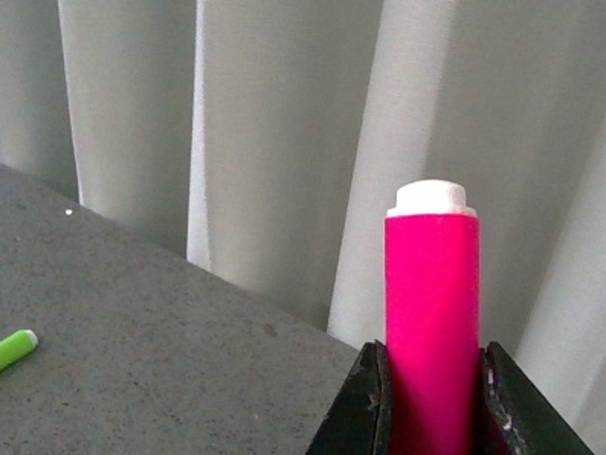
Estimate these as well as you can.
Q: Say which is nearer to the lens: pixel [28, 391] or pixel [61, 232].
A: Pixel [28, 391]
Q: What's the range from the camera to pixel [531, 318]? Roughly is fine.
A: 41 centimeters
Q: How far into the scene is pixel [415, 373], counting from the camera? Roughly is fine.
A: 9 centimeters
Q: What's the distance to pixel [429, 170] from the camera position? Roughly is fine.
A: 38 centimeters
